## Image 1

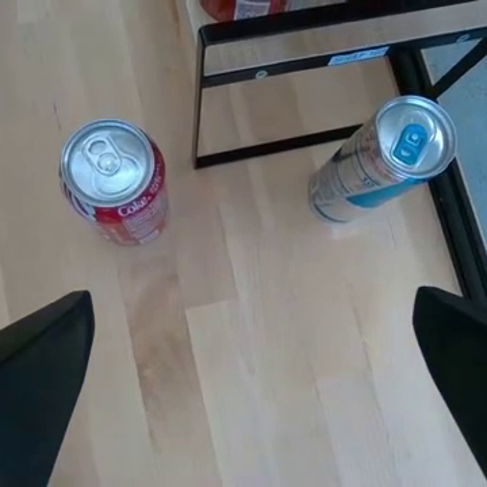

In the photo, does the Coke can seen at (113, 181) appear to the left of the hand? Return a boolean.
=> True
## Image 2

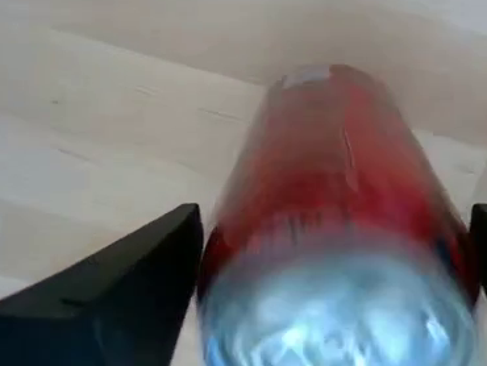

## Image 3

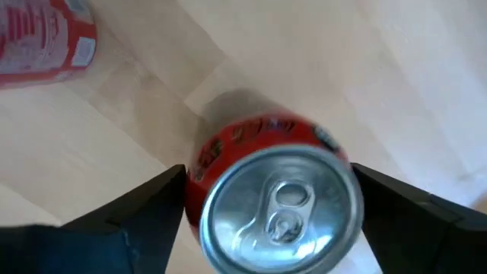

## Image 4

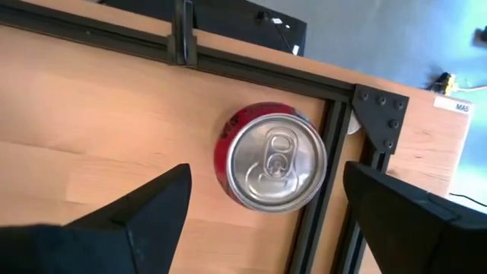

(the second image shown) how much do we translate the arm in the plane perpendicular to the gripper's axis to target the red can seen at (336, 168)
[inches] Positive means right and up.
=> -0.1, 0.6
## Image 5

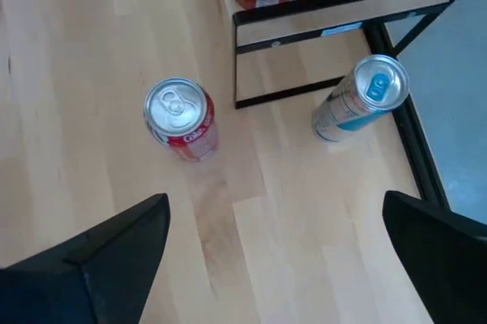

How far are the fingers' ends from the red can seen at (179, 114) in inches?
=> 6.9
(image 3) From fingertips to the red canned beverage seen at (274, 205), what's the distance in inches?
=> 0.9
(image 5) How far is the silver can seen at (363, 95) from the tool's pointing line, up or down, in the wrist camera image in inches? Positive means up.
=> 0.8
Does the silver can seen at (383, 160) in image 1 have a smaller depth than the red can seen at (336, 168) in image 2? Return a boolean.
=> False
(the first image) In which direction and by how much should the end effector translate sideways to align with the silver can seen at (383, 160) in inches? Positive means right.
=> 3.5
